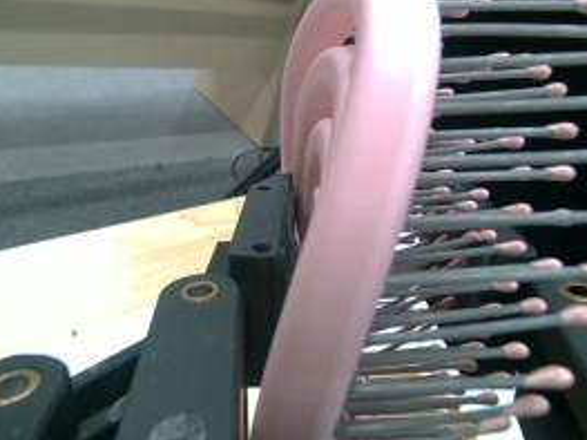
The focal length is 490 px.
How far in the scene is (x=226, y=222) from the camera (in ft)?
1.39

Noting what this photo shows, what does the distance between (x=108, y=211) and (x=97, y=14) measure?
1.762 ft

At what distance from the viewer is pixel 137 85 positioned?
206.2 centimetres

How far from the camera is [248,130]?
1.95 m

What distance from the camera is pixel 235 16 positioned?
155.3 cm

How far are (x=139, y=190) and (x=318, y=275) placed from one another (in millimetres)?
1548

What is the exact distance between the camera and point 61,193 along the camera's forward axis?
1413mm

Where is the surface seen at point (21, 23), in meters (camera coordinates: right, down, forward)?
(-0.676, -0.489, 1.209)

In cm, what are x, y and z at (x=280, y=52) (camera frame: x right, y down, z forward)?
(-4.7, -61.0, 175.1)

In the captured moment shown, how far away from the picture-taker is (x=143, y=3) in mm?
1357

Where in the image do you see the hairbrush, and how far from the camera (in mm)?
(355, 166), 51 mm

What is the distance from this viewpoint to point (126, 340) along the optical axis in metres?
0.29

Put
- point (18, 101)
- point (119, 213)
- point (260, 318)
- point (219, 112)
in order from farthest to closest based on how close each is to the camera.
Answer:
point (219, 112), point (18, 101), point (119, 213), point (260, 318)

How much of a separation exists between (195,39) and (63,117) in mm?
582

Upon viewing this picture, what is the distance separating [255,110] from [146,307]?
165.4 cm

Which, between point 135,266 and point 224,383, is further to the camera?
point 135,266

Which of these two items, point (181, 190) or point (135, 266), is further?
point (181, 190)

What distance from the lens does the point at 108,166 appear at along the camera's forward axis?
1.57m
